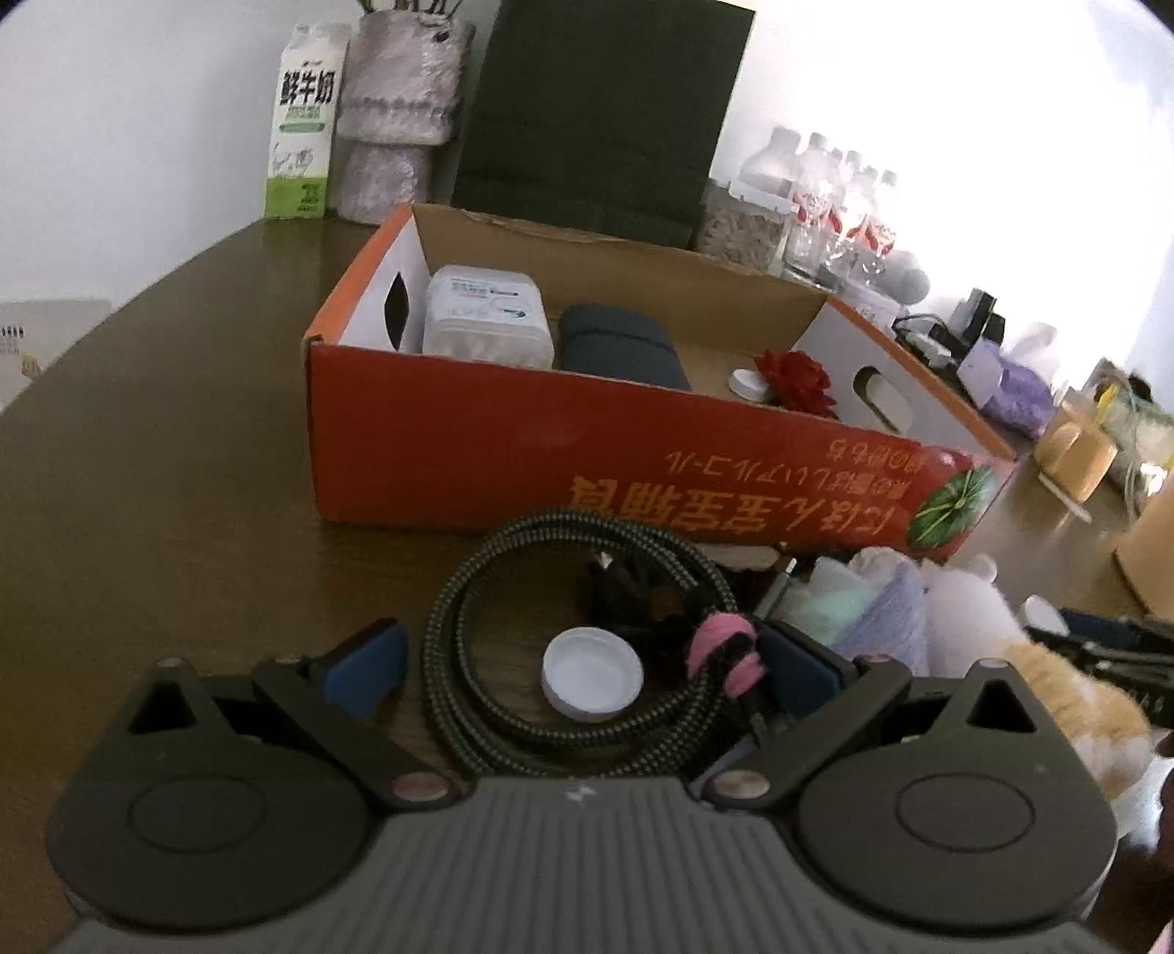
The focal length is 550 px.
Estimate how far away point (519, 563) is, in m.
0.196
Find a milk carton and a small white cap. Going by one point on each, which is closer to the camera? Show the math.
Milk carton: at (312, 61), depth ~ 38.9 cm
Small white cap: at (593, 674), depth ~ 15.5 cm
Compare the depths: 15.5 < 38.9
Closer to the camera: small white cap
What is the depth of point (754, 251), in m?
0.563
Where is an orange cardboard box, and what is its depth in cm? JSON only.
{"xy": [425, 442], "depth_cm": 16.6}
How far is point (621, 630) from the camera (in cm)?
17.0
